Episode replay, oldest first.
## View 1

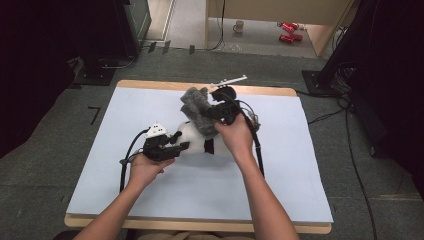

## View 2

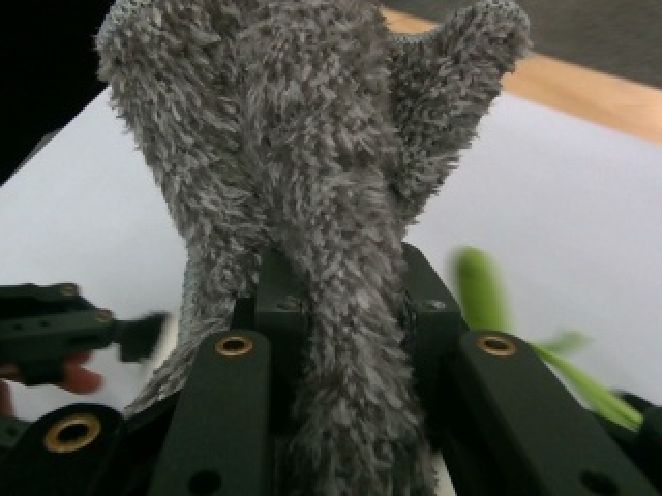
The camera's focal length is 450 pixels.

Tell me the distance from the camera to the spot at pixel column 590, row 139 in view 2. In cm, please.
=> The image puts the spot at pixel column 590, row 139 in view 2 at a depth of 31.7 cm.
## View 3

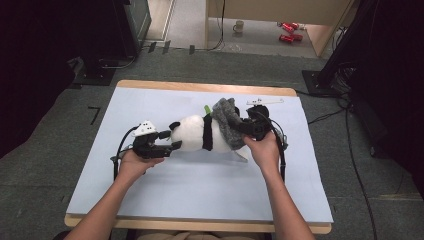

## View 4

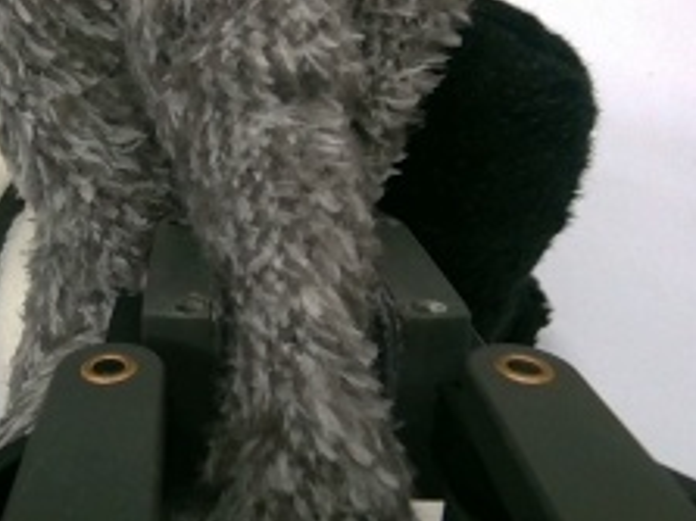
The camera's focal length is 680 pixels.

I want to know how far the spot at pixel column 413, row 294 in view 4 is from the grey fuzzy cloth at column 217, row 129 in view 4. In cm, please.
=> The distance from the spot at pixel column 413, row 294 in view 4 to the grey fuzzy cloth at column 217, row 129 in view 4 is 3.0 cm.
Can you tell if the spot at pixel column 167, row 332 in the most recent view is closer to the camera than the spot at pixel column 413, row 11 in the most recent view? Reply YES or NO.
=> YES
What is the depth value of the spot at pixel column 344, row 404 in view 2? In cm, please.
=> The camera is separated from the spot at pixel column 344, row 404 in view 2 by 7.1 cm.
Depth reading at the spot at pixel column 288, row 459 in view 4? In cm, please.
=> Seen from the camera, the spot at pixel column 288, row 459 in view 4 lies at a depth of 7.1 cm.
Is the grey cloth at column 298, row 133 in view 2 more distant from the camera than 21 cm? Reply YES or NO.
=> NO
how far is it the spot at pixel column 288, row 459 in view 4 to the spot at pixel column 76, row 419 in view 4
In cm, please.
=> The Euclidean distance from the spot at pixel column 288, row 459 in view 4 to the spot at pixel column 76, row 419 in view 4 measures 2.2 cm.
